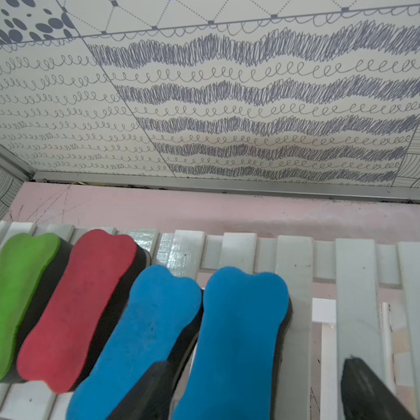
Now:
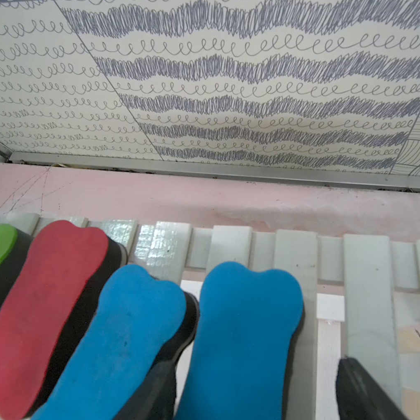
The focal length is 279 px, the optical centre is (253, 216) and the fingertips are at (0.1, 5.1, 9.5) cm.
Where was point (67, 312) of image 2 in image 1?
[103, 305]
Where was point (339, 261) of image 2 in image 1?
[331, 261]
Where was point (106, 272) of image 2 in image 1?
[134, 272]
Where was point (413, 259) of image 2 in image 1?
[395, 259]
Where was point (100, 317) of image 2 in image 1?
[130, 308]
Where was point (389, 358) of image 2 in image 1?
[374, 342]
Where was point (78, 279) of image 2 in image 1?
[112, 277]
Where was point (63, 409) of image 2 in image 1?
[102, 381]
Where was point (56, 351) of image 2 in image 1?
[95, 336]
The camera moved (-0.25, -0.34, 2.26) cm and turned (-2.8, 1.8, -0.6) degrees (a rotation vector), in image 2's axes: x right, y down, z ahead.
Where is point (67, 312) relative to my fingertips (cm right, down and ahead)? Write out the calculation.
In image 1: (103, 305)
Lens distortion: small
With the camera's turn undone = (103, 305) rotated by (2.8, -1.8, 0.6) degrees = (93, 290)
Shift in x = 93 − 67 = 26 px
Pixels from centre = 93 − 253 = -160 px
Depth = (focal length × move right − pixels from centre × move ahead) / shift = (279 × (-0.25) − (-160) × 2.26) / 26 = (-69.75 − (-361.6)) / 26 = 291.85 / 26 = 11.2 cm
Right of the camera ≈ -7.5 cm
Down from the camera ≈ 3.6 cm
Offset = (right, down, depth) − fingertips = (-7.5, 3.6, 11.2) − (0.1, 5.1, 9.5) = (-7.6, -1.5, 1.7) cm
Is that point where the fingertips would close? no
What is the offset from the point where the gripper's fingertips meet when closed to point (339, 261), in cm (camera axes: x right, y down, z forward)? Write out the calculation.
In image 1: (331, 261)
Lens distortion: small
With the camera's turn undone = (331, 261) rotated by (2.8, -1.8, 0.6) degrees = (321, 248)
Shift in x = 321 − 339 = -18 px
Pixels from centre = 321 − 253 = 68 px
Depth = (focal length × move right − pixels from centre × move ahead) / shift = (279 × (-0.25) − 68 × 2.26) / (-18) = (-69.75 − 153.68) / (-18) = -223.43 / (-18) = 12.4 cm
Right of the camera = (x − centre x) × depth / focal length = (339 − 253) × 12.4 / 279 = 3.8 cm
Down from the camera = (y − centre y) × depth / focal length = (261 − 216) × 12.4 / 279 = 2.0 cm
Offset = (right, down, depth) − fingertips = (3.8, 2.0, 12.4) − (0.1, 5.1, 9.5) = (3.7, -3.1, 2.9) cm
Is that point where the fingertips would close? no
